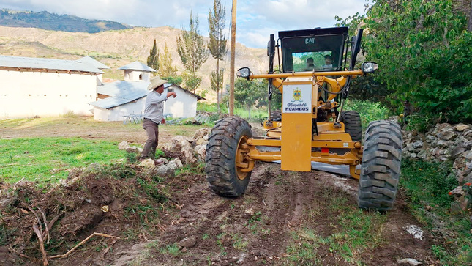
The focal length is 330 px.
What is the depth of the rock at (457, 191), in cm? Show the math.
Opposite edges: (448, 194), (463, 189)
Physical size ≈ 23.2 cm
Size in the image = sqrt((463 - 448)^2 + (194 - 189)^2) = 16 px
Depth = focal length * physical size / size in the image = 330 * 23.2 / 16 = 478.5 cm
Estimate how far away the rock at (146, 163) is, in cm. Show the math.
Opposite edges: (138, 164), (155, 164)
Physical size ≈ 33.3 cm
Size in the image = 155 - 138 = 17 px
Depth = focal length * physical size / size in the image = 330 * 33.3 / 17 = 646.4 cm
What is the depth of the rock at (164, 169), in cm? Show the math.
Opposite edges: (155, 169), (175, 168)
Physical size ≈ 35.8 cm
Size in the image = sqrt((175 - 155)^2 + (169 - 168)^2) = 20 px
Depth = focal length * physical size / size in the image = 330 * 35.8 / 20 = 590.7 cm
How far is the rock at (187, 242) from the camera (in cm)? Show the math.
Opposite edges: (178, 244), (196, 240)
Physical size ≈ 20.8 cm
Size in the image = sqrt((196 - 178)^2 + (244 - 240)^2) = 18 px
Depth = focal length * physical size / size in the image = 330 * 20.8 / 18 = 381.3 cm
